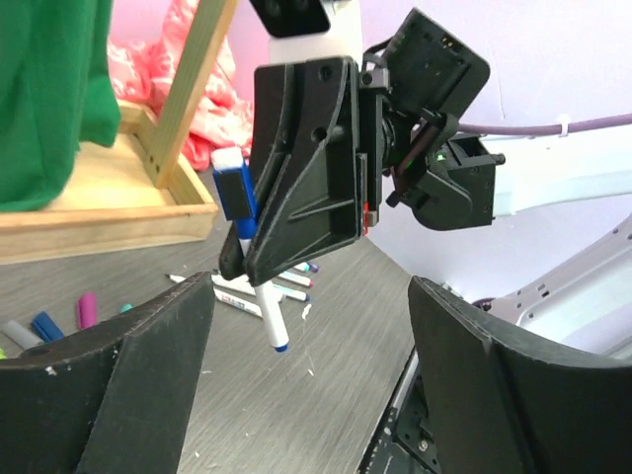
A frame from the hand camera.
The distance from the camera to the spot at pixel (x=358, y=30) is 21.7 centimetres.
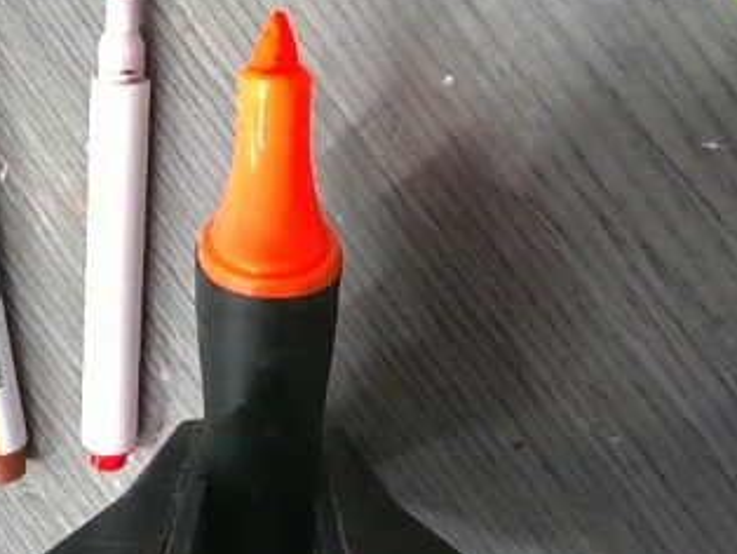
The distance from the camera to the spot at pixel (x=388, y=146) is 12.9 centimetres.
